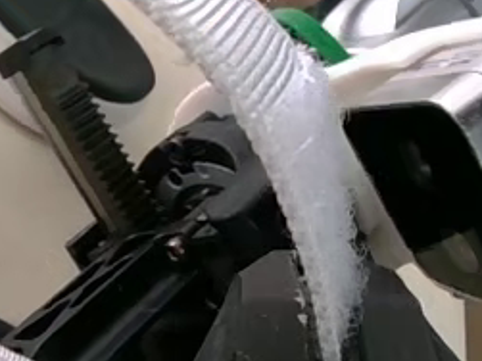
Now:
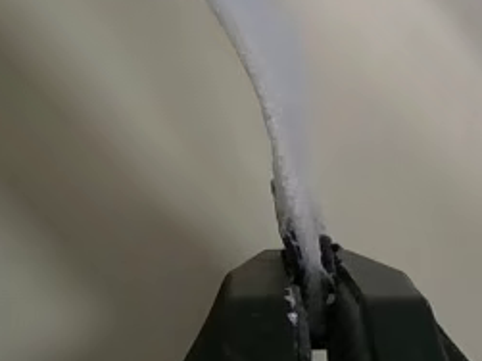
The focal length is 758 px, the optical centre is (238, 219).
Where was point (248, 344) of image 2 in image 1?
on the gripper
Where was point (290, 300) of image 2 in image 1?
on the gripper
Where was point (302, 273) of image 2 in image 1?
on the gripper
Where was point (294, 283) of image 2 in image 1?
on the gripper
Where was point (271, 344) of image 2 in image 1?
on the gripper
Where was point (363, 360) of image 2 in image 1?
on the gripper
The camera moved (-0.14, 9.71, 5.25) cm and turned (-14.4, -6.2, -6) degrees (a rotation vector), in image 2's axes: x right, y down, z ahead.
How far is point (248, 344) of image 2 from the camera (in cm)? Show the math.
Match in image 1: it moves with the camera, so can't triangulate
Depth ≈ 7.2 cm
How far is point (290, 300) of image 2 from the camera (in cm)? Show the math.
Match in image 1: it moves with the camera, so can't triangulate
Depth ≈ 7.8 cm
